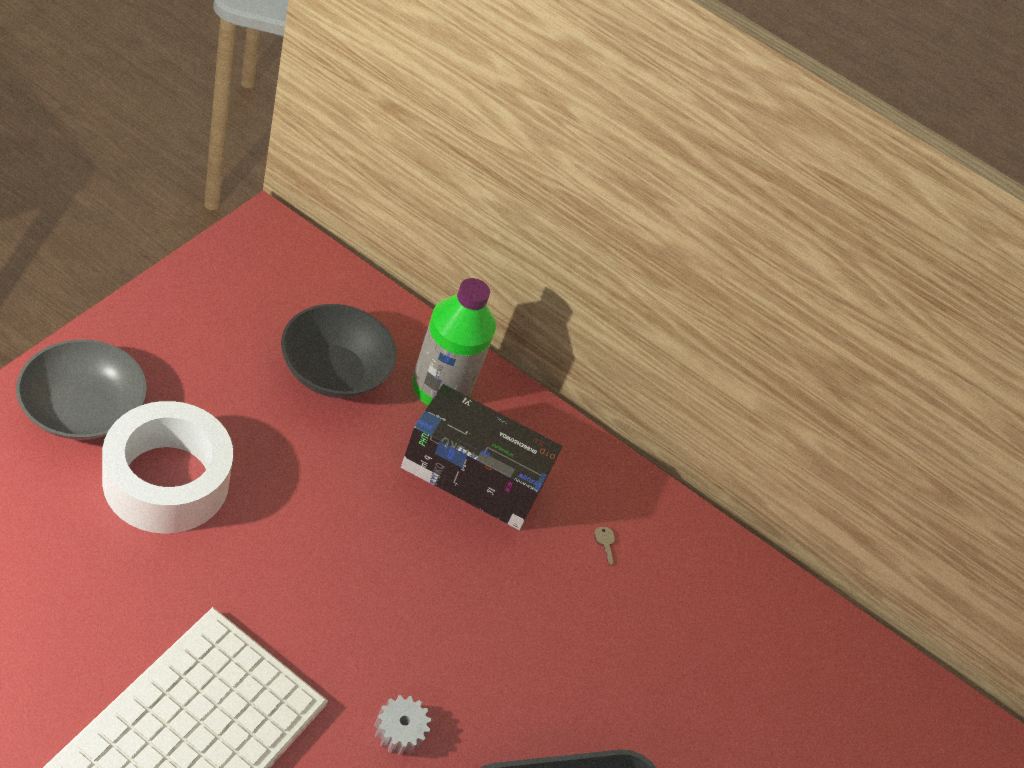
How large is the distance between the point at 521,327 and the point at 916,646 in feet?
1.734

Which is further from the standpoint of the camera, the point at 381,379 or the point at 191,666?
the point at 381,379

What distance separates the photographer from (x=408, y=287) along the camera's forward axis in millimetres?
1368

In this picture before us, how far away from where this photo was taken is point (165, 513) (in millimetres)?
1064

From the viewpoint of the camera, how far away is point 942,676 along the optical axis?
121.4 cm

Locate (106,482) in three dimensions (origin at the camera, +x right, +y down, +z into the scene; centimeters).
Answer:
(-36.1, 8.8, 107.4)

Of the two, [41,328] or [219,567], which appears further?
[41,328]

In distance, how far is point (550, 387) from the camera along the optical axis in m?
1.331

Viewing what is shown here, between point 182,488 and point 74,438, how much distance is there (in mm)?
118

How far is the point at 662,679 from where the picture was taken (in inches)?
44.47

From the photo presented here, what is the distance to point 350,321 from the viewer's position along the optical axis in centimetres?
126.8

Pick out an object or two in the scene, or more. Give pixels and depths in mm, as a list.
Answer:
- gear (402,725): 1016 mm
- key (605,541): 1205 mm

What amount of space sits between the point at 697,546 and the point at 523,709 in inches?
10.65

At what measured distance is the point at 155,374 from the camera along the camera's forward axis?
119.4 cm

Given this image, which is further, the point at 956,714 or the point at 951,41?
the point at 951,41

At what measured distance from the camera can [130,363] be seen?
116.1cm

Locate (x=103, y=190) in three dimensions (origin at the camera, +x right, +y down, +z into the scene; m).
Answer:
(-0.769, -0.364, 2.273)

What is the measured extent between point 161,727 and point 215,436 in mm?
268
